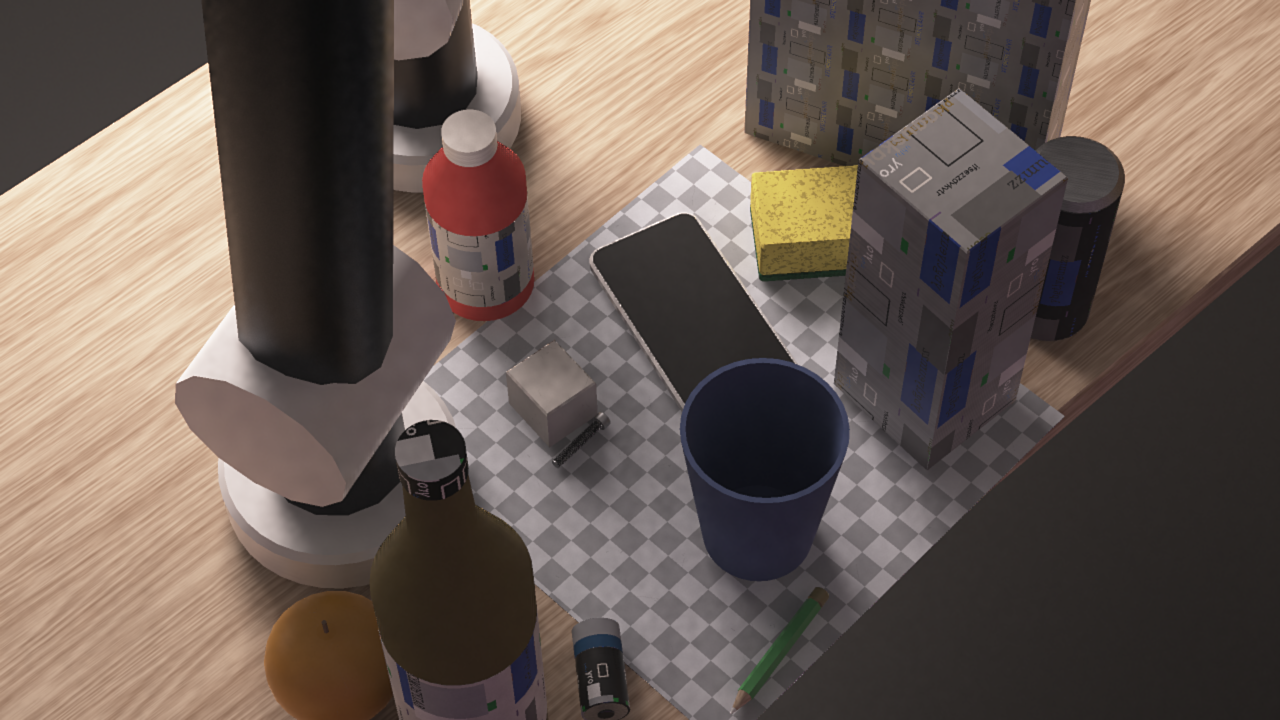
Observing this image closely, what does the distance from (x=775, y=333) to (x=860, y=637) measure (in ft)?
2.403

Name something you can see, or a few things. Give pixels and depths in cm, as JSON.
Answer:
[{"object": "bolt", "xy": [582, 439], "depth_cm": 133.1}, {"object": "bottle", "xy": [478, 220], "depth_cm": 130.0}]

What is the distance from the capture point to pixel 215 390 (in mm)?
1164

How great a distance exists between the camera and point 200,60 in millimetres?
2411

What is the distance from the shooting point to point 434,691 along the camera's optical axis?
3.608ft

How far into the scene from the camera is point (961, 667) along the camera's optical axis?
2.027m

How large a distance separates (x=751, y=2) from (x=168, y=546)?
456mm

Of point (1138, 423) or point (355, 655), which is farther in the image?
point (1138, 423)

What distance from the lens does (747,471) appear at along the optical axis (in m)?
1.305

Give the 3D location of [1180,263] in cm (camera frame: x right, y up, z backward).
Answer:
(32.5, 5.8, -140.3)

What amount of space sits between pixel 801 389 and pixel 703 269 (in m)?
0.173

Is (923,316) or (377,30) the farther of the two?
(923,316)

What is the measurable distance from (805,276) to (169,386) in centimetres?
38.1

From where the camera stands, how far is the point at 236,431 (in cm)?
119.1

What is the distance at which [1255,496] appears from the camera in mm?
2117

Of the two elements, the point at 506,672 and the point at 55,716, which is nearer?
the point at 506,672

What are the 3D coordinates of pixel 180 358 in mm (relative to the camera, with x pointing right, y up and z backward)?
(-270, 1, -1372)

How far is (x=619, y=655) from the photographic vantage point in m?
1.241
